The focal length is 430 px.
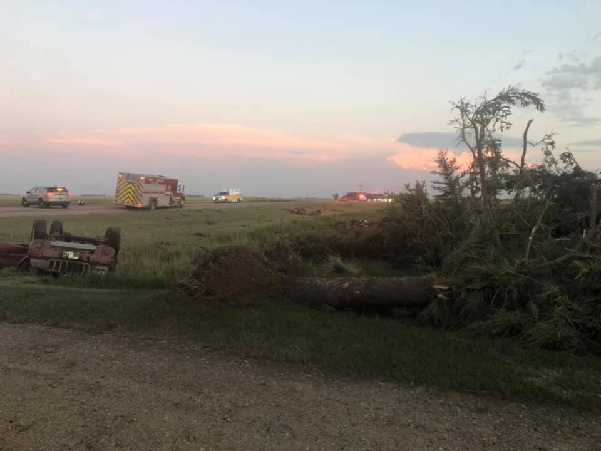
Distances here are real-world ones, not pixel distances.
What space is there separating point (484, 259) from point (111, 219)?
22369 mm

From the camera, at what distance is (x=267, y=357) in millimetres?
4734

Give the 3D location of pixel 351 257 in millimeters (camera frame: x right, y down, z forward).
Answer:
(1435, 907, 11969)

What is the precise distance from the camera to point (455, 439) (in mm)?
3148

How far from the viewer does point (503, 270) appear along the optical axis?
5.79m

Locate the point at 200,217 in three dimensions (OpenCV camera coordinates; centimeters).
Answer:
(-638, -50, 2702)

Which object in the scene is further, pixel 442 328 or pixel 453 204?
pixel 453 204

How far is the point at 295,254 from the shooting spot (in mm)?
9070

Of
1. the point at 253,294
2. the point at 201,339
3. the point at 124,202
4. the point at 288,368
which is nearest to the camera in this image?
the point at 288,368

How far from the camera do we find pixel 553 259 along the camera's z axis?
6277 mm

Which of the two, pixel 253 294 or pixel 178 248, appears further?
pixel 178 248

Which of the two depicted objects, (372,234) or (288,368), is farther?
(372,234)

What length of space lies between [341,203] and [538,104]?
37.7 metres

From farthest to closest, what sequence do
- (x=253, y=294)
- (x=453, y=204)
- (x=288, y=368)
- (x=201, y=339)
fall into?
(x=453, y=204) > (x=253, y=294) > (x=201, y=339) > (x=288, y=368)

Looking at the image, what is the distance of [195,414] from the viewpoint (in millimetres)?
3436

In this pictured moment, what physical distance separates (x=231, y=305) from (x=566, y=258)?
4.72 meters

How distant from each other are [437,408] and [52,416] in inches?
123

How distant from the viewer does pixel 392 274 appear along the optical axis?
10.6 meters

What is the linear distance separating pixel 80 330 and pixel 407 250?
8.06m

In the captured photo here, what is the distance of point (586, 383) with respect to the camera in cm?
408

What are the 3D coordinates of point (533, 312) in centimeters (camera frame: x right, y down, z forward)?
(296, 111, 542)

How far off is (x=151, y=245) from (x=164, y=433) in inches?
446

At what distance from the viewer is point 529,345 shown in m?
5.13
